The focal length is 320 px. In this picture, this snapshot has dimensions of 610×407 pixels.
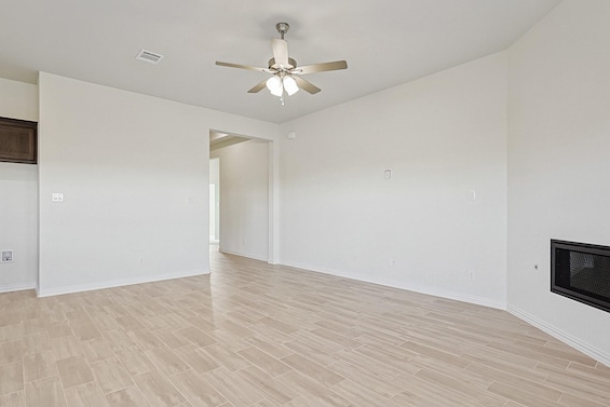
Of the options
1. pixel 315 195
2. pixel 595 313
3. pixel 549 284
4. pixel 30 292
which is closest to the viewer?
pixel 595 313

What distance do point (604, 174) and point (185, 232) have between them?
559 centimetres

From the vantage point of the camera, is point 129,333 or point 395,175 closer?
point 129,333

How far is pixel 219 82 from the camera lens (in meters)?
4.76

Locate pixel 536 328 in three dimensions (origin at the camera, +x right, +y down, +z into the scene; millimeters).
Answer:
(2292, 1245, 3135)

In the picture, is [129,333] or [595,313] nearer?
[595,313]

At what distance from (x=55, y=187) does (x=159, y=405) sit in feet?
12.9

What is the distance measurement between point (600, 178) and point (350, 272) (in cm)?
373

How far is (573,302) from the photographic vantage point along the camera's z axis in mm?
2751

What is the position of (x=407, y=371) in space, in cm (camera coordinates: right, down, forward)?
(76, 124, 233)

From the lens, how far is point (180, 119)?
226 inches

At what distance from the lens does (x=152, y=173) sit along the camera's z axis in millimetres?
5424

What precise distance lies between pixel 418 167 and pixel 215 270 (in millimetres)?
4220

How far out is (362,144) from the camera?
544cm

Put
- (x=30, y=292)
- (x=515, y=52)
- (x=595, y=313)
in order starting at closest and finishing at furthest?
(x=595, y=313) < (x=515, y=52) < (x=30, y=292)

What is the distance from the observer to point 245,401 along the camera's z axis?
1983 mm

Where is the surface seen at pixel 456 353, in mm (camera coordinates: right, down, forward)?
(1252, 1244, 2618)

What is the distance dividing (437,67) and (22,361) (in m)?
5.28

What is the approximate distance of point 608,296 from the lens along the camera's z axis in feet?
7.81

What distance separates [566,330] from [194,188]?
216 inches

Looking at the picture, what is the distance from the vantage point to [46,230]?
14.6 ft

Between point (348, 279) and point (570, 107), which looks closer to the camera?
point (570, 107)

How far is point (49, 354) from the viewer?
2.66 metres
